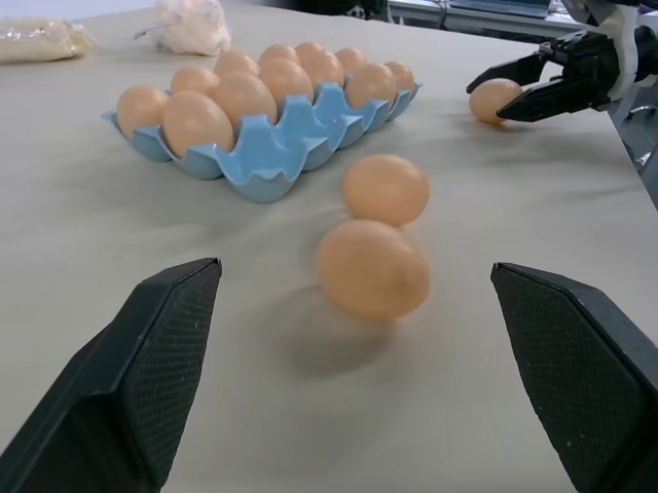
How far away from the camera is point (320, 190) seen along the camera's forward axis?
0.26 meters

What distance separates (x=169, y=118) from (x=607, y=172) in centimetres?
32.0

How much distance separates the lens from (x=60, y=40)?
1.579ft

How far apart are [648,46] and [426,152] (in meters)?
0.20

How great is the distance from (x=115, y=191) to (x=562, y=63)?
37.0cm

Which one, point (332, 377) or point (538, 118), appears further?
point (538, 118)

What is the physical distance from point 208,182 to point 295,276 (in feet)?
0.36

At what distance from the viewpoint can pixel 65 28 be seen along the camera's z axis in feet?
1.59

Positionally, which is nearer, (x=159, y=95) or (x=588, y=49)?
(x=159, y=95)

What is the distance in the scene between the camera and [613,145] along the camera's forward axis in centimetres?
35.6

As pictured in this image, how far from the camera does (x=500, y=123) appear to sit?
1.259ft

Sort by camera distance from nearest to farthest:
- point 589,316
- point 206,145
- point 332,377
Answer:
1. point 589,316
2. point 332,377
3. point 206,145

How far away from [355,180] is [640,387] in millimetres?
175

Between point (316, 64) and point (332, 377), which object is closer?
point (332, 377)

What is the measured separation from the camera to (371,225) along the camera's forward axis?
0.17 meters

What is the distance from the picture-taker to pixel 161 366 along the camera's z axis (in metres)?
0.07

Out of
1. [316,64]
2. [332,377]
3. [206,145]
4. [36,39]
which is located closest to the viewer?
[332,377]

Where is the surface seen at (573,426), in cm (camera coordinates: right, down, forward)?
(4.4, 3.2, 7.0)

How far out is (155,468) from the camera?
6.6 centimetres

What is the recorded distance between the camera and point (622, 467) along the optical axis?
0.196 ft

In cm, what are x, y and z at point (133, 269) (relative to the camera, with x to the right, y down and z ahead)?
(-9.1, 1.0, 19.0)

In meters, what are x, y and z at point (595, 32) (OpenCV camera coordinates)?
(0.223, -0.179, 0.330)
